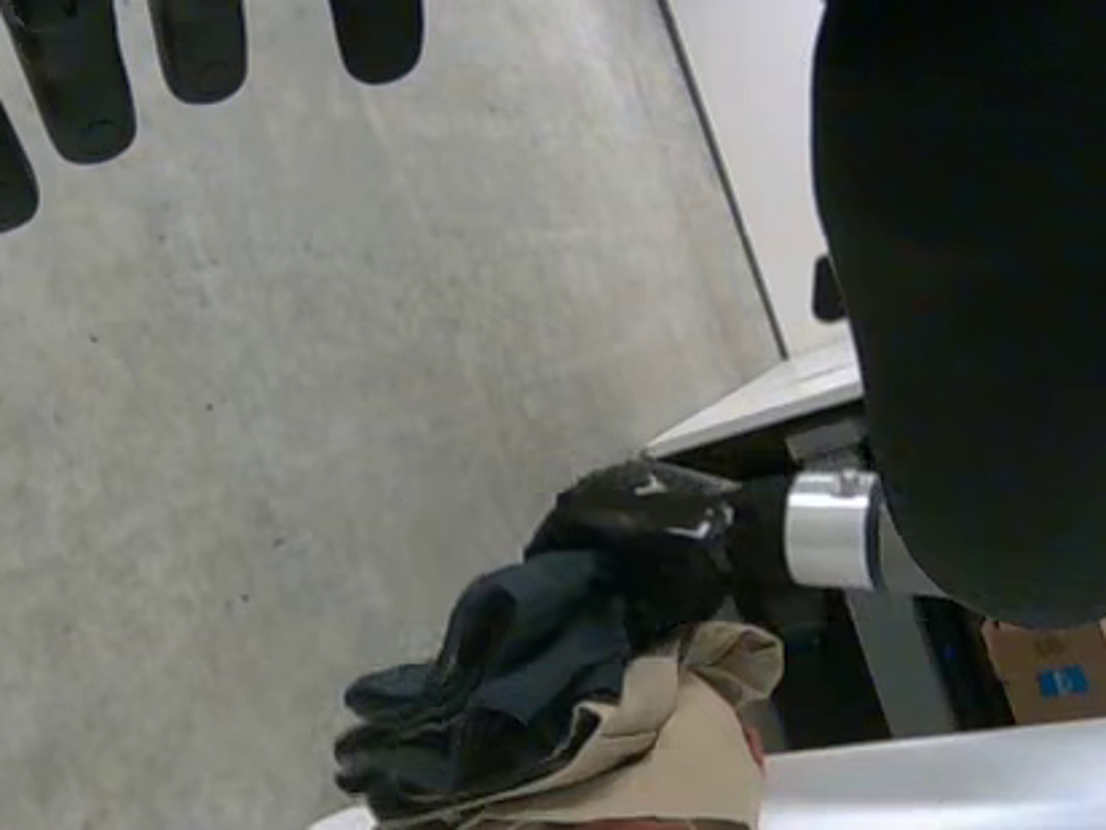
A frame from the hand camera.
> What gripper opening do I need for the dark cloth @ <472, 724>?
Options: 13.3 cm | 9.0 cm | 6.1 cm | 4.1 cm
9.0 cm
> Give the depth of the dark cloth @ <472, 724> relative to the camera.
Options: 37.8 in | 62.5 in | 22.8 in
22.8 in
